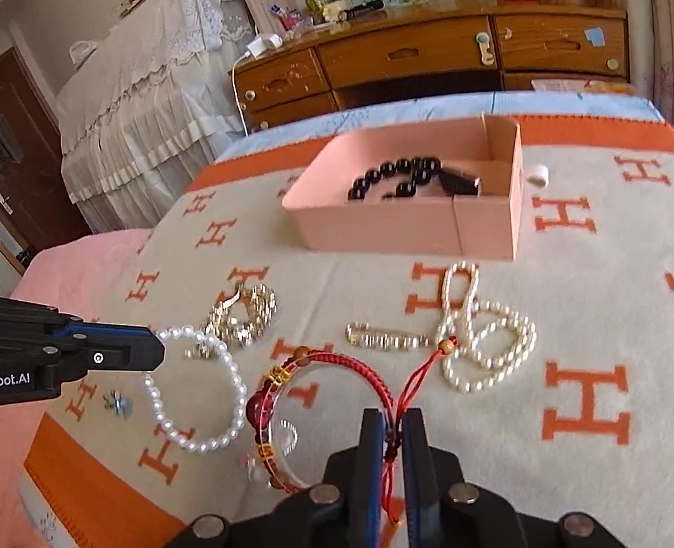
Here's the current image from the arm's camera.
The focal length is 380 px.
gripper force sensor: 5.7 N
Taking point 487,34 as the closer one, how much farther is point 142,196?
Looks like 853 millimetres.
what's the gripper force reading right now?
The gripper force reads 5.7 N.
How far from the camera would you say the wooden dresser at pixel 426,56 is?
Roughly 863 millimetres from the viewpoint.
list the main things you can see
bracelets, beaded jewelry, pink box, patterned cloth, grippers, wooden drawers
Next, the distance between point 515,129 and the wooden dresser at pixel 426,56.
Estimated: 769 millimetres.
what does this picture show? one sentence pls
A robot gripper is holding a red bracelet above a cloth-covered surface with other jewelry and a pink box on it.
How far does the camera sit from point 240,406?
I'd say 231 millimetres.
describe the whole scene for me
A black gripper in the foreground holds a red braided bracelet with gold-coloured beads over a cream cloth with orange H shapes. White bead strands and other jewelry lie on the cloth, and an open pink box behind them holds a string of black beads. Another black arm reaches in from the left, and a wooden piece of furniture with drawers stands at the back.
